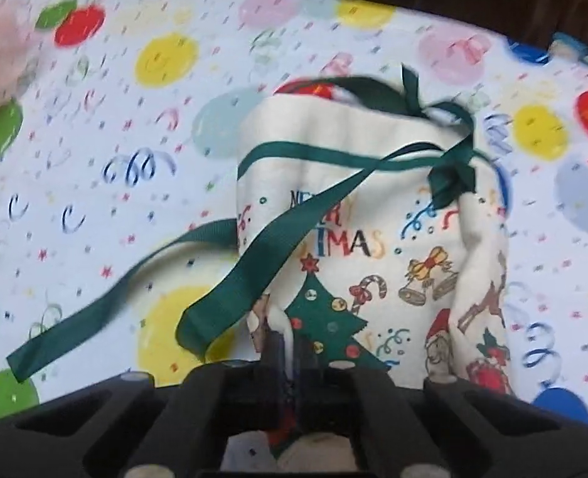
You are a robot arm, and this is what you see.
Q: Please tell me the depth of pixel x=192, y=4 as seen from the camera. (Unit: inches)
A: ~11.2 inches
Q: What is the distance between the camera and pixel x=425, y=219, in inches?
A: ~7.3 inches
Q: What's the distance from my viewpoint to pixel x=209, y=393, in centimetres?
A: ~8.6 centimetres
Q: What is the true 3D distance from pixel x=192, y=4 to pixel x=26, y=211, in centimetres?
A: ~17.5 centimetres
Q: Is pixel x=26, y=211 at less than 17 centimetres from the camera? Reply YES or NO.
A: NO
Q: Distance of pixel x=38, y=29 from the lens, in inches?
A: ~11.3 inches
